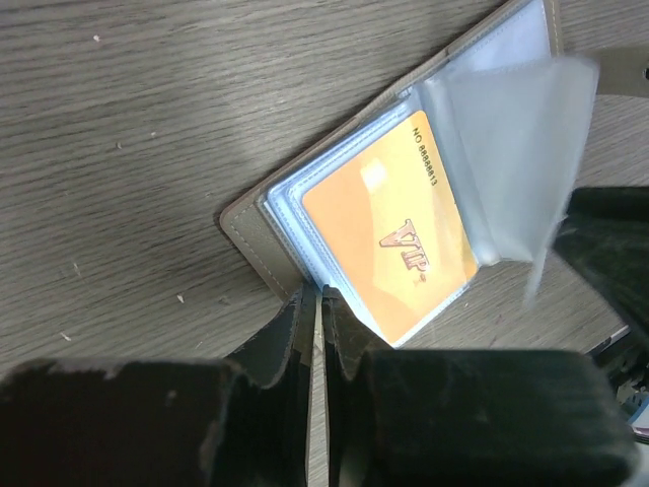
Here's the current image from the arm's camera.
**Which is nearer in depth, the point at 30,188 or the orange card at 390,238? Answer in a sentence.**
Depth-wise, of the point at 30,188 and the orange card at 390,238, the nearer is the point at 30,188.

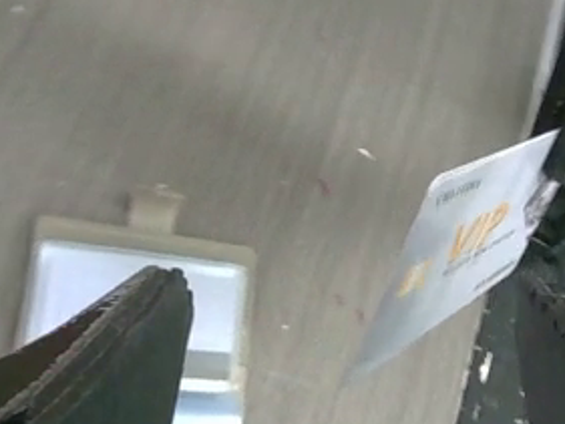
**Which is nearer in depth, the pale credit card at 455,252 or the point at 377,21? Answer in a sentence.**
Depth-wise, of the pale credit card at 455,252 and the point at 377,21, the nearer is the pale credit card at 455,252.

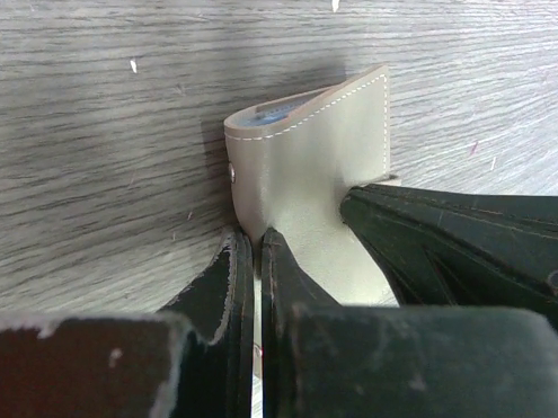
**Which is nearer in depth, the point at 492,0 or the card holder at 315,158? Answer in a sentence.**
Depth-wise, of the point at 492,0 and the card holder at 315,158, the nearer is the card holder at 315,158.

